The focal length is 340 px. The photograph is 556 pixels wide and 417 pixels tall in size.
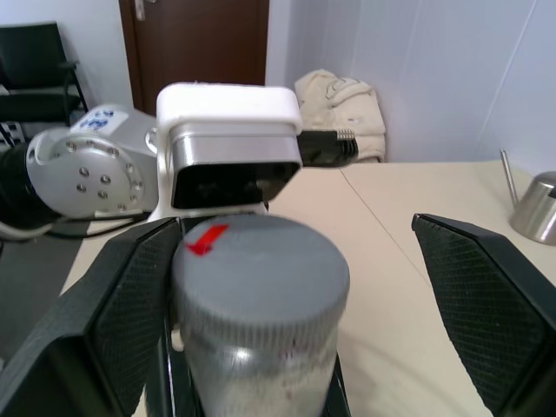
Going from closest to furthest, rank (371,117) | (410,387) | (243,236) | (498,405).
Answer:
(498,405) < (243,236) < (410,387) < (371,117)

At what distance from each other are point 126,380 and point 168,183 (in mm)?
61

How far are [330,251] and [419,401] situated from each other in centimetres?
25.6

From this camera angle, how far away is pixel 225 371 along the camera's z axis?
2.92 inches

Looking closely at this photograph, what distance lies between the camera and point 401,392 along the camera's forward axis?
27.8 centimetres

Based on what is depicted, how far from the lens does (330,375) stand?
91mm

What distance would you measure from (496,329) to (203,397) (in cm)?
6.9

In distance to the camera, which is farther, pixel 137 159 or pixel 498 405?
pixel 137 159

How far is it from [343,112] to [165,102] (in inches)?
43.52

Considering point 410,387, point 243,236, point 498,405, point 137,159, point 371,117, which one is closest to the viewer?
point 498,405

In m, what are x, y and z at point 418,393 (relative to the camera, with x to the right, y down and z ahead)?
(0.120, 0.154, 0.278)

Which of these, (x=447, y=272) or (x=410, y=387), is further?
(x=410, y=387)

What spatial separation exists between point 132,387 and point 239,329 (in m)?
0.02

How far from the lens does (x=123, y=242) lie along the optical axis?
7.4 centimetres

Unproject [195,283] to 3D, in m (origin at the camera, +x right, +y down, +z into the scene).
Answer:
(-0.018, 0.018, 0.079)

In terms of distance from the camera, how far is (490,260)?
69 millimetres

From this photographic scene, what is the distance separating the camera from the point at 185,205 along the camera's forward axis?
0.12m

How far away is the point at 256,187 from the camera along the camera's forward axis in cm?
11.3

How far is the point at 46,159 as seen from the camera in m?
0.19

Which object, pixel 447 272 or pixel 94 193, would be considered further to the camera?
pixel 94 193

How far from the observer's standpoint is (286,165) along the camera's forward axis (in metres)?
0.10

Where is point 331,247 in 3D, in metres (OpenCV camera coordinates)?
(0.016, 0.011, 0.092)

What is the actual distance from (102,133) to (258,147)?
0.426 feet
